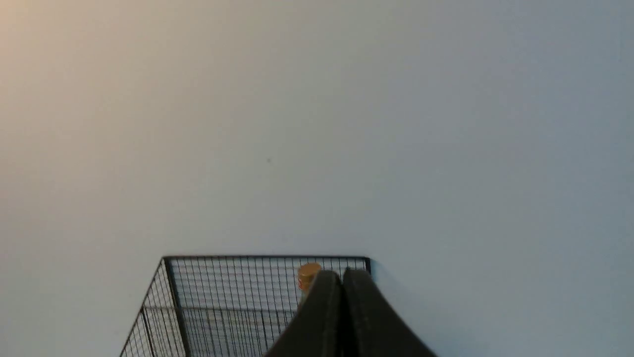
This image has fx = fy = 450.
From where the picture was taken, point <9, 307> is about 65.4 centimetres away.
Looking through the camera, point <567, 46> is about 38.8 centimetres away.
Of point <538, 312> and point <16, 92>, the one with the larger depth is point <16, 92>.
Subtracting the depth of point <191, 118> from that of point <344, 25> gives -7.1 centimetres.
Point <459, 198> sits 44.7 centimetres from the camera.
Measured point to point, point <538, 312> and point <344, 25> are 34.8 centimetres apart.
